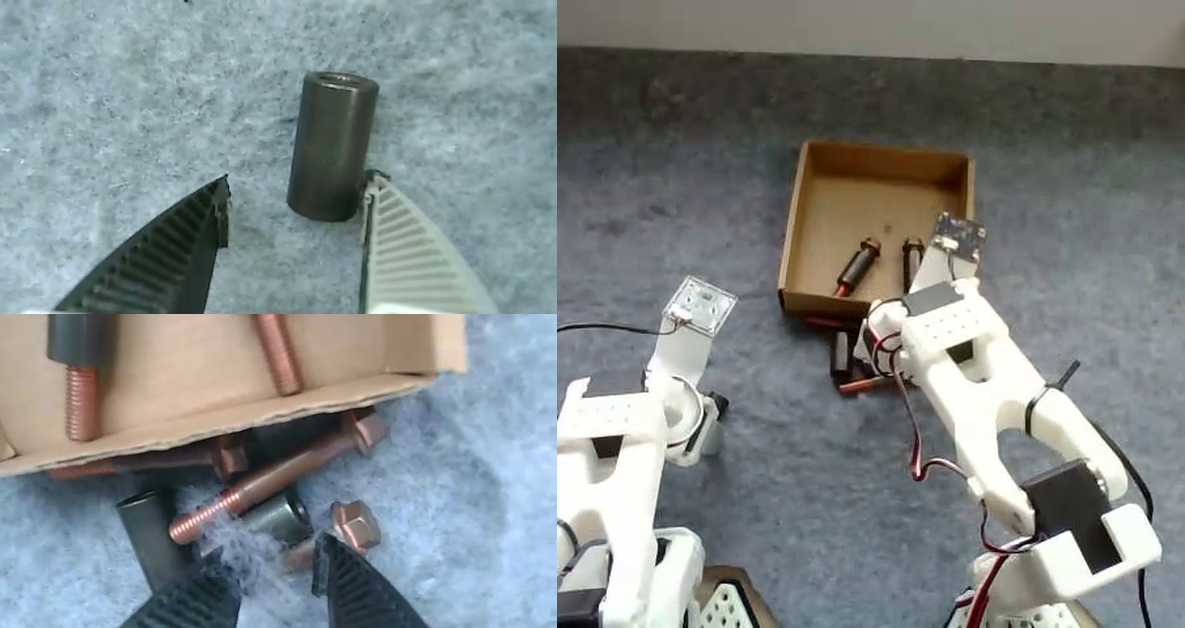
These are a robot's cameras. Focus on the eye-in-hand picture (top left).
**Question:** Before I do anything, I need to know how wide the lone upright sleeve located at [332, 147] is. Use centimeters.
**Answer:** 2.1

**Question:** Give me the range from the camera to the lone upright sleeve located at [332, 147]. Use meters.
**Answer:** 0.124

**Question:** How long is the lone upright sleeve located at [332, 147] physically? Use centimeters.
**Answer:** 4.3

